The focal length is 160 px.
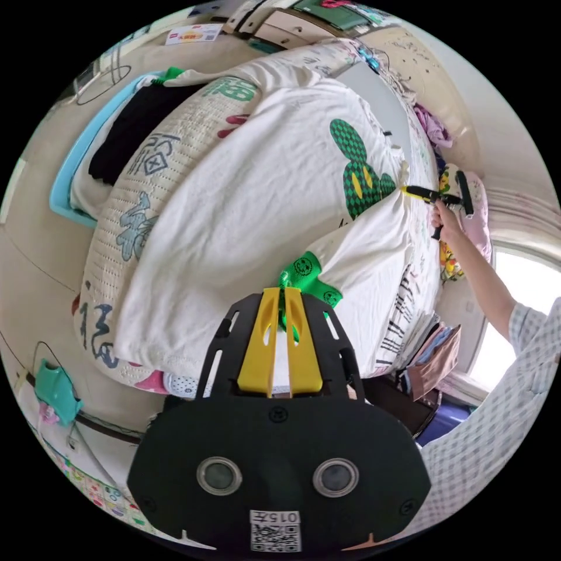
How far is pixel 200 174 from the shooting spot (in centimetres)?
13.3

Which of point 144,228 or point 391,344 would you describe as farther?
point 391,344

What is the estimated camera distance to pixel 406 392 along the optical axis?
617mm

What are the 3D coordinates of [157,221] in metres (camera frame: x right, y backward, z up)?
(-0.121, -0.125, 0.063)

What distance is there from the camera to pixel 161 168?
0.117 meters

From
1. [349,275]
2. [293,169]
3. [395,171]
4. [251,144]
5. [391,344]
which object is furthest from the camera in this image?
[391,344]

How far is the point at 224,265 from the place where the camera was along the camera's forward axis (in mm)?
160

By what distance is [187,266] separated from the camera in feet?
0.471

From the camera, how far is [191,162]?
132mm

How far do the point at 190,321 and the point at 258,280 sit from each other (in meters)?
0.084

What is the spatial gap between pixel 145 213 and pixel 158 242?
0.036 metres

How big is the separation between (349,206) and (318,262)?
0.126 m

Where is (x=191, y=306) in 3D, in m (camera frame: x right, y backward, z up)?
(-0.090, -0.149, -0.020)

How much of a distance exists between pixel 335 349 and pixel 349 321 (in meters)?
0.233

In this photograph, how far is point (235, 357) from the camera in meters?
0.071

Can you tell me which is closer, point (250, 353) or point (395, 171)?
point (250, 353)

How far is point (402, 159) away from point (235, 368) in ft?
2.103

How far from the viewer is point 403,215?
341 mm

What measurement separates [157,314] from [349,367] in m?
0.170

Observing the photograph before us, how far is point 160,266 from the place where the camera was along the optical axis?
5.20 inches

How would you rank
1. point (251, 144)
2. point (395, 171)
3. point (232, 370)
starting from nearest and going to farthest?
point (232, 370) < point (251, 144) < point (395, 171)

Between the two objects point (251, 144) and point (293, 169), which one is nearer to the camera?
point (251, 144)

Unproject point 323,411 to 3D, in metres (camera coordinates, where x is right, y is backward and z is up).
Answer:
(0.014, -0.046, -0.043)
